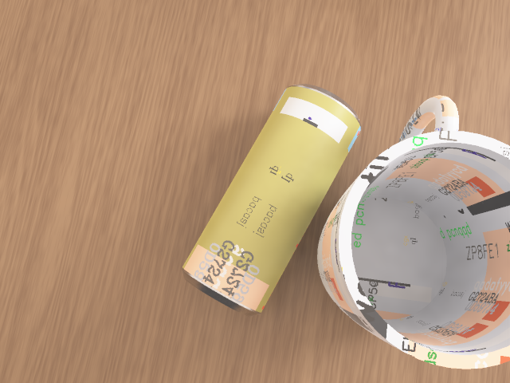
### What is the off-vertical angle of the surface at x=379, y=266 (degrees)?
90

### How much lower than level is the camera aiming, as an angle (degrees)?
80

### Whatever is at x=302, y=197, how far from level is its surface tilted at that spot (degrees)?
36

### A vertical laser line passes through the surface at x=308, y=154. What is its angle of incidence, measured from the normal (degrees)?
16

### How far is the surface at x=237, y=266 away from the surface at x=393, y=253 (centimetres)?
10.5

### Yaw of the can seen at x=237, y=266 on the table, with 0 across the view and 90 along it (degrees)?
61

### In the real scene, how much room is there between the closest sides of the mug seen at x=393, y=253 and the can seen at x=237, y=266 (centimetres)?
0.8

